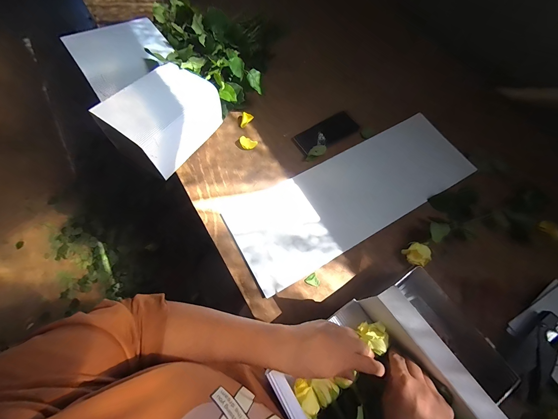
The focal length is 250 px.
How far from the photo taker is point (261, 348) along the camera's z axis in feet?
0.941

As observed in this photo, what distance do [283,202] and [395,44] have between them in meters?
0.709

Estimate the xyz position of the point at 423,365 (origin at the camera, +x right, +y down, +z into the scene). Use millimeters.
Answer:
(190, 206, 328)

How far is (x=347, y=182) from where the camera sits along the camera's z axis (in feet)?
2.131

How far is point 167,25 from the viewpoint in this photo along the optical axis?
0.669 meters

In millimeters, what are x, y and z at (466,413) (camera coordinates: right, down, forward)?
(220, 239, 293)

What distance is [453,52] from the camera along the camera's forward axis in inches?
32.11

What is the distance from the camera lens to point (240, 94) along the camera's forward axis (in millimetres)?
599

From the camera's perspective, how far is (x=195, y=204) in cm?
57.3

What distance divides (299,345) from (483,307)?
421mm

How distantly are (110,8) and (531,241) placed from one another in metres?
1.396

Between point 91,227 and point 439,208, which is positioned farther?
point 91,227

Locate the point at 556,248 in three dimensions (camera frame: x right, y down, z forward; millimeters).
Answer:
(587, 83, 528)

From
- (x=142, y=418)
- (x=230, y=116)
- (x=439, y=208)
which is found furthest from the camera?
(x=230, y=116)

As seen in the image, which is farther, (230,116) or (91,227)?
(91,227)

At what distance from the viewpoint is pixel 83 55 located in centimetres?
55.7

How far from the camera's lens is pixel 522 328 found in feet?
1.468

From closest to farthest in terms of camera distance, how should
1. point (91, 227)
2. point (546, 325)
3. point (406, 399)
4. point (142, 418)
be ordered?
point (142, 418) → point (406, 399) → point (546, 325) → point (91, 227)

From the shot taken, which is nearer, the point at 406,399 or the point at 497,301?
the point at 406,399

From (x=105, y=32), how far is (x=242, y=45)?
32.9 centimetres

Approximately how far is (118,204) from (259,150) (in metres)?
1.263

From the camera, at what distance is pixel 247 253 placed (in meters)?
0.527

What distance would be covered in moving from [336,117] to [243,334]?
564 mm
